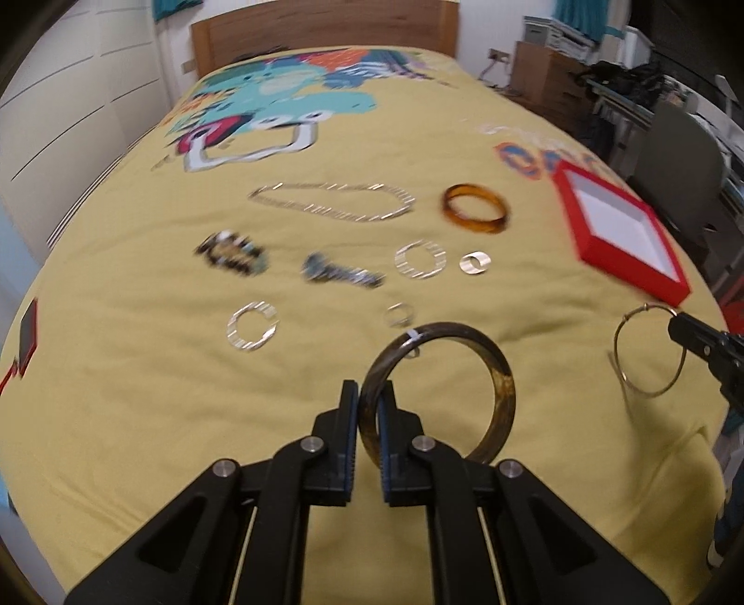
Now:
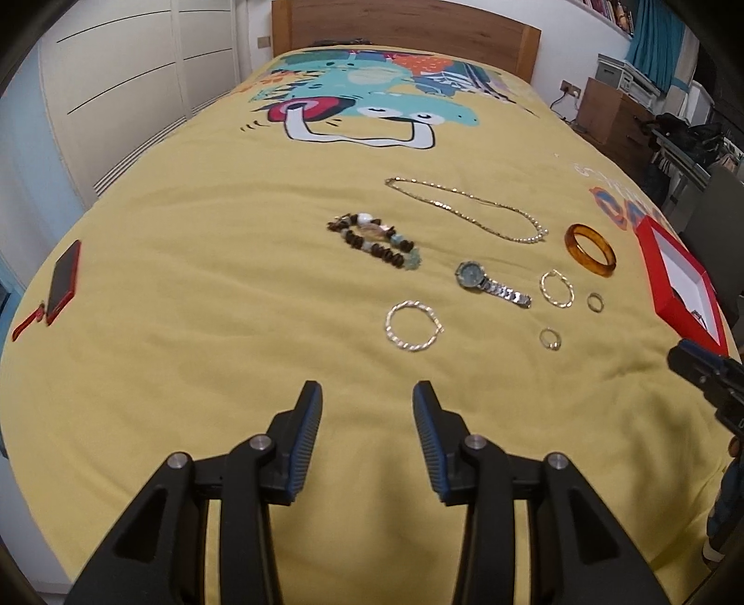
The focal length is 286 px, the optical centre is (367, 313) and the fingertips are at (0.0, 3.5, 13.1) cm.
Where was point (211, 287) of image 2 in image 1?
[116, 322]
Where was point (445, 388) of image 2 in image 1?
[278, 381]
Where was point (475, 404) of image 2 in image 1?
[307, 394]
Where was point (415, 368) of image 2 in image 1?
[250, 366]
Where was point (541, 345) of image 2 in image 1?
[385, 323]
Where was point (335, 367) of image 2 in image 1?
[191, 373]
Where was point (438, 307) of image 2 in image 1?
[278, 305]
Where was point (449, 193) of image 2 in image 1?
[309, 190]
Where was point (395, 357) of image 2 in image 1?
[235, 357]
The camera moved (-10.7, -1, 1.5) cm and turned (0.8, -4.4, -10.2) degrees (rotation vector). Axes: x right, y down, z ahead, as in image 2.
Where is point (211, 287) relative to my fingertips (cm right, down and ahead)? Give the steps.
In image 1: (116, 322)
Lens distortion: too large to triangulate
Depth by eye ~ 21.1 cm
Right of the camera ~ -13.0 cm
Down from the camera ~ -2.1 cm
From the fingertips = (right, down, depth) - fingertips = (-13.0, -2.1, 21.1) - (0.0, 3.5, 13.1) = (-13.0, -5.6, 8.0) cm
If I closed now, would that point be between the fingertips? no
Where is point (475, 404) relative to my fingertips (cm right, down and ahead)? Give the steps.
In image 1: (307, 394)
Lens distortion: too large to triangulate
Depth by eye ~ 17.2 cm
Right of the camera ~ 7.1 cm
Down from the camera ~ 6.0 cm
From the fingertips = (right, down, depth) - fingertips = (7.1, 6.0, 17.2) - (0.0, 3.5, 13.1) = (7.1, 2.5, 4.1) cm
If I closed now, would that point be between the fingertips? no
